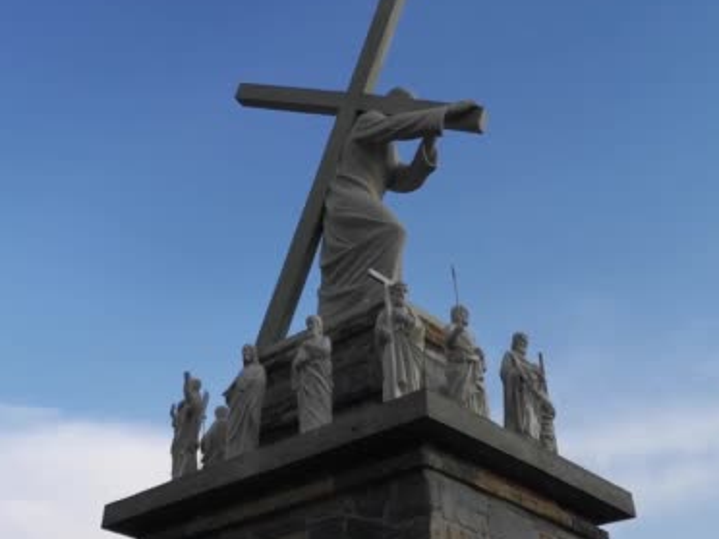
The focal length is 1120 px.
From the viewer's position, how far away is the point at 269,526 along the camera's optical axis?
29.1ft

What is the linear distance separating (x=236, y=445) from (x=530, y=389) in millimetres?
2546

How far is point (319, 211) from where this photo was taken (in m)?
11.6

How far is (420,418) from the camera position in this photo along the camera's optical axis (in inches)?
312

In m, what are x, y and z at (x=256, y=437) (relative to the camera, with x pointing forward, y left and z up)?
(9.64, 0.89, -1.45)

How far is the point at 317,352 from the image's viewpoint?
30.9 ft

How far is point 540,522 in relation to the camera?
29.8ft

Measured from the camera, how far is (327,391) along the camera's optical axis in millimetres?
9236

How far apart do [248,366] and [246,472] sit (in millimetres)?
1480

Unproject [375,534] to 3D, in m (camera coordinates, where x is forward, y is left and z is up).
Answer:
(8.12, -0.12, -1.91)

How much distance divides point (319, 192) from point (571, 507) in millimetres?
4183

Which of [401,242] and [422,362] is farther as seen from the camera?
[401,242]

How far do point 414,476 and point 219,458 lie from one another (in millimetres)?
2660

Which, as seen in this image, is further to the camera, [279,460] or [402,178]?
[402,178]

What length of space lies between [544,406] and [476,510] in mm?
1531

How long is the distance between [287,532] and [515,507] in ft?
5.89

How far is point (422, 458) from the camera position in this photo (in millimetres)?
8056

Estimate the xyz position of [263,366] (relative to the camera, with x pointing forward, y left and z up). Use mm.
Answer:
(10691, 911, -921)

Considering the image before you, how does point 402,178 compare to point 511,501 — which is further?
point 402,178

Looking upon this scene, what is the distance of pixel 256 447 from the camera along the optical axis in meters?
9.61

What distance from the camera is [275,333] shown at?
37.5ft
